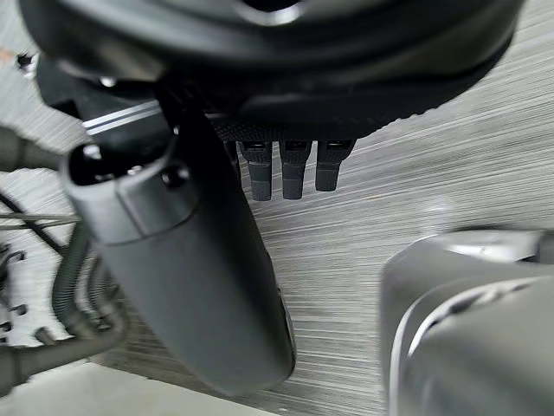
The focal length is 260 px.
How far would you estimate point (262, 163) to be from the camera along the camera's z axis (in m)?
0.143

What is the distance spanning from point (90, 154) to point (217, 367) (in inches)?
2.56

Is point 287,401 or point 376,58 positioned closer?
point 376,58

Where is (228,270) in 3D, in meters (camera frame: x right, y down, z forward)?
(-0.013, 0.014, 0.062)

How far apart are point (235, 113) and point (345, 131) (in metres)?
0.033

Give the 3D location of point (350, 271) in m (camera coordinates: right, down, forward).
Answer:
(0.167, 0.146, 0.642)

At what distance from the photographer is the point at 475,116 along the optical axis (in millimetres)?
528

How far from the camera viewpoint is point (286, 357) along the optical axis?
8.8 cm

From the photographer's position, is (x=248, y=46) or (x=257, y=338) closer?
(x=248, y=46)

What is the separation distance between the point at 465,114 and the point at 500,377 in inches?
21.98

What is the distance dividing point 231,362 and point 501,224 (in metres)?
0.610

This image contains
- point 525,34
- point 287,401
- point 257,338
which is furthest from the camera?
point 287,401

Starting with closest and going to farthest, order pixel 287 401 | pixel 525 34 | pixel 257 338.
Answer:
pixel 257 338
pixel 525 34
pixel 287 401

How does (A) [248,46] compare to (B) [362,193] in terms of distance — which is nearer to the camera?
(A) [248,46]

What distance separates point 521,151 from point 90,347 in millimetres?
917

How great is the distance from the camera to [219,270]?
0.200 ft

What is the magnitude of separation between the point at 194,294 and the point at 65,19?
0.179 feet

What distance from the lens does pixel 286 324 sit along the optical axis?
0.293 ft

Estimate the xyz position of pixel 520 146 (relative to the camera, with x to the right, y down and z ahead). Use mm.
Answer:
(451, -125, 491)

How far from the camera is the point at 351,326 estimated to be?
636 mm

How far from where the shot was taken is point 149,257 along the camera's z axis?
5.4 cm

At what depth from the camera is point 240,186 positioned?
0.222ft

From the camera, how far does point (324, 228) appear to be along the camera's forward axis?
678 millimetres
